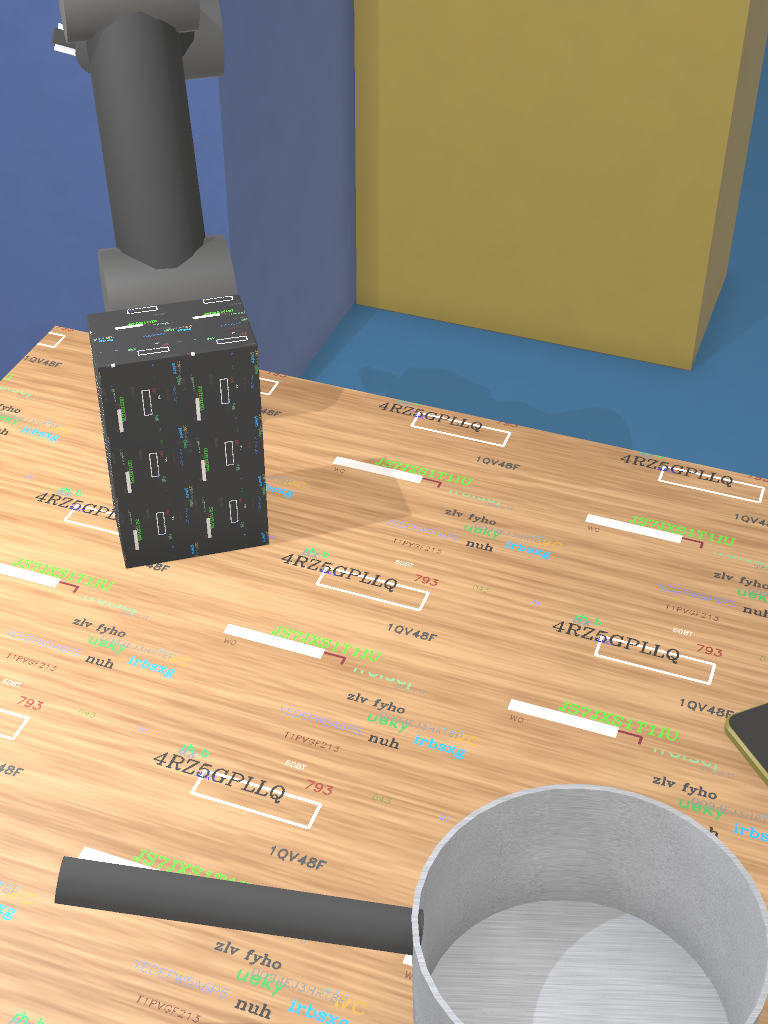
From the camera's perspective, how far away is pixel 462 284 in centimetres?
239.2

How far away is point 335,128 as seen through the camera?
222.6 centimetres

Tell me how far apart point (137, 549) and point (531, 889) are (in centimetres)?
37.6

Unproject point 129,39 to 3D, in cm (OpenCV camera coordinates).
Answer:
(-17.5, -32.6, 103.7)

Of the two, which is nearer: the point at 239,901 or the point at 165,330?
the point at 239,901

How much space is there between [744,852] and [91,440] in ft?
1.909

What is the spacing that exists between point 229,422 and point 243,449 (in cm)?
2.5

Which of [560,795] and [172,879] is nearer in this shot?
[172,879]

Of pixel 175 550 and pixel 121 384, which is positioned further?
pixel 175 550

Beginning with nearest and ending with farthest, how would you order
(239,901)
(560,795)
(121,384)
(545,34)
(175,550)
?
(239,901), (560,795), (121,384), (175,550), (545,34)

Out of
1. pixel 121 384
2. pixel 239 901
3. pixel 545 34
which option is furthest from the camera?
pixel 545 34

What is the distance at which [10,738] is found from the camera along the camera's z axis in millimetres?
924

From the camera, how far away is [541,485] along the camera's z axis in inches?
44.07

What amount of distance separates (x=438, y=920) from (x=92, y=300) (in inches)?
58.22

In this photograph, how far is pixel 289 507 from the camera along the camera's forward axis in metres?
1.098

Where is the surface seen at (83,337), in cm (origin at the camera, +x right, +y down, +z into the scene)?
(-25.4, -14.8, 127.2)

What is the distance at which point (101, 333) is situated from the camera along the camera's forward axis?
3.171ft

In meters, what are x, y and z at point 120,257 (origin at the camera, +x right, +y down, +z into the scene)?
(-0.191, -0.184, 1.089)

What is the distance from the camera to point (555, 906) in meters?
0.826

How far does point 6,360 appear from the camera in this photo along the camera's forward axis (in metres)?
2.226

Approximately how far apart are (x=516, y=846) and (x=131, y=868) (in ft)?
0.683

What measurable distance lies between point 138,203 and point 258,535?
25.2cm

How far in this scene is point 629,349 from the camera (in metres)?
2.357
